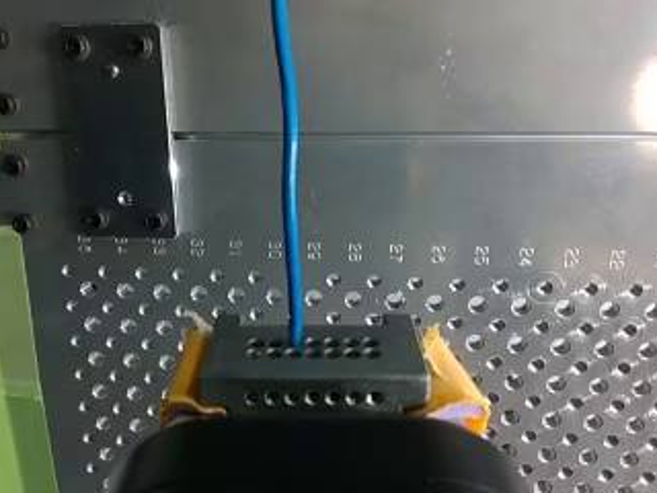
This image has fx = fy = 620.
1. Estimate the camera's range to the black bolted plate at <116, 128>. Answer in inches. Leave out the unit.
11.5
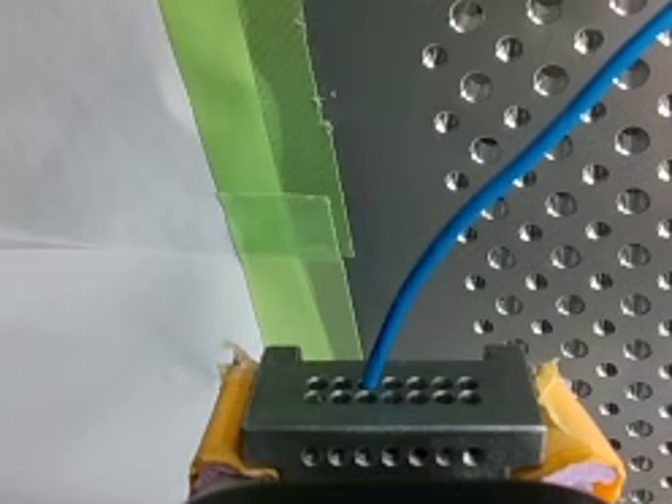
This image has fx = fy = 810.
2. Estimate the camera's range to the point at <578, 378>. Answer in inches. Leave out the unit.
11.2
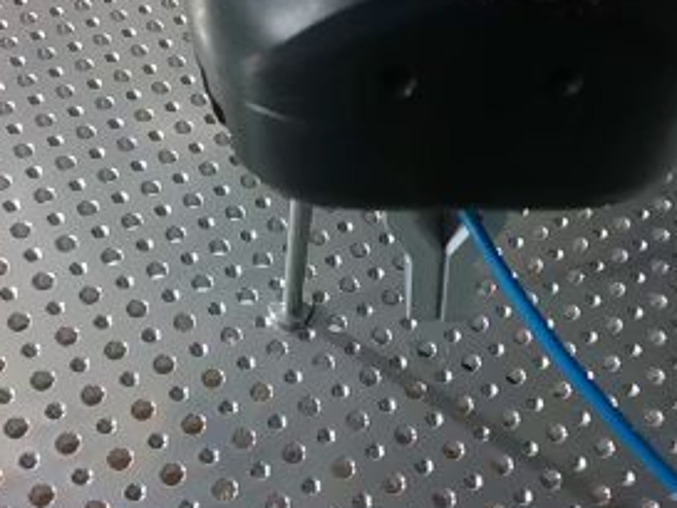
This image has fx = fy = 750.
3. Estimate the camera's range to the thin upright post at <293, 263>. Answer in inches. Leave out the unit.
11.3
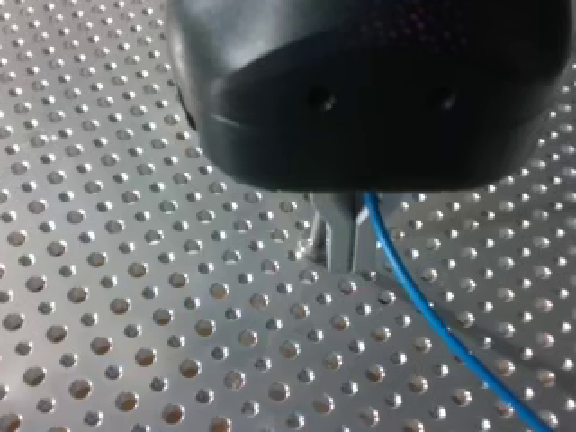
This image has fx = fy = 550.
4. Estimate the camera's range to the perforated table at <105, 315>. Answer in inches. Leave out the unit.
9.9
